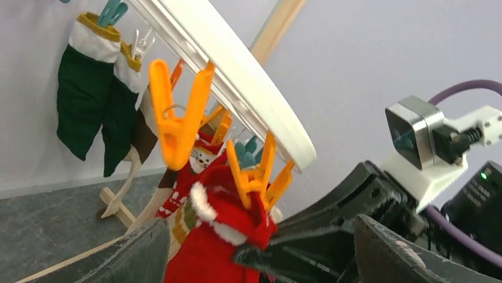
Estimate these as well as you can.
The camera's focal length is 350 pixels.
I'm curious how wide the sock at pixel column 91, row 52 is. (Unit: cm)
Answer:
7.9 centimeters.
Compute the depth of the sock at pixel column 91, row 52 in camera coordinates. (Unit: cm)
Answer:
50.3 centimeters.
